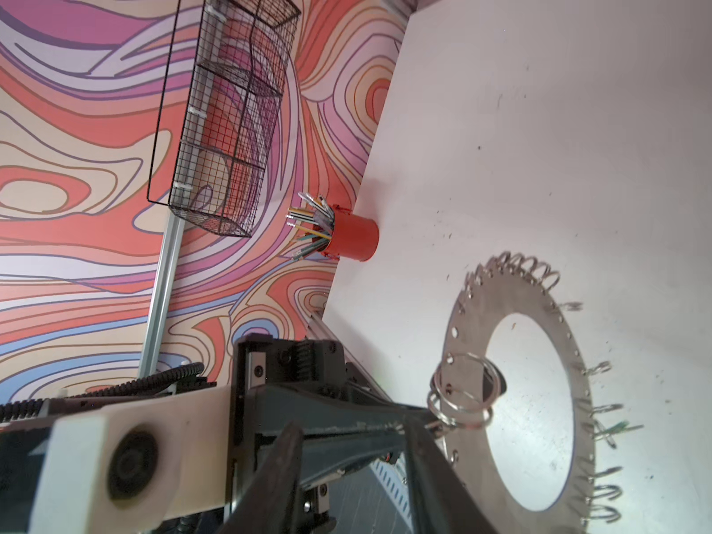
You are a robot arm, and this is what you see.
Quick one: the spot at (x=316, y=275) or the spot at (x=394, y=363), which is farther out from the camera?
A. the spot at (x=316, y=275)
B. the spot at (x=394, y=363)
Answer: A. the spot at (x=316, y=275)
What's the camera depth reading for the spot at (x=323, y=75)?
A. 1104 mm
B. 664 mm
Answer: B. 664 mm
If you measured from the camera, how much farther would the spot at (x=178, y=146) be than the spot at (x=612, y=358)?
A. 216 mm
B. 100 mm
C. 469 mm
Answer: A. 216 mm
